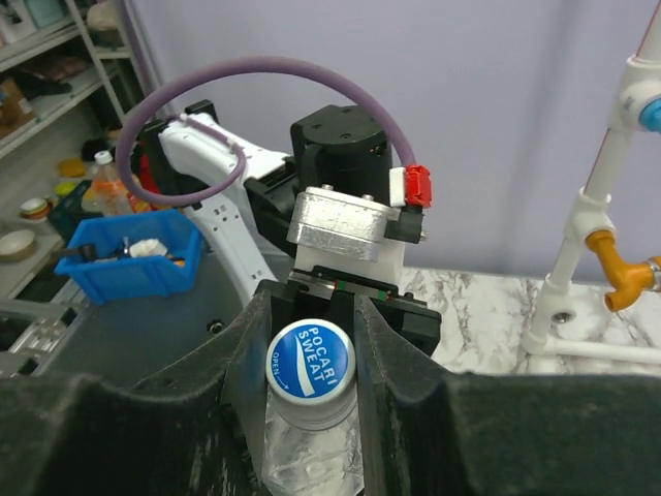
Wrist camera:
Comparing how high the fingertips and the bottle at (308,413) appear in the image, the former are higher.
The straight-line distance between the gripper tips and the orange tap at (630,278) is 15.6 inches.
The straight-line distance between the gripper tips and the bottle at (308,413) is 1.6 inches.
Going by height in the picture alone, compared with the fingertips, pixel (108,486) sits lower.
